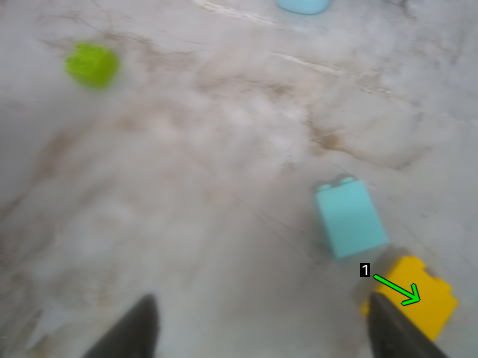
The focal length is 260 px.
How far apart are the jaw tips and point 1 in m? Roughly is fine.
0.10
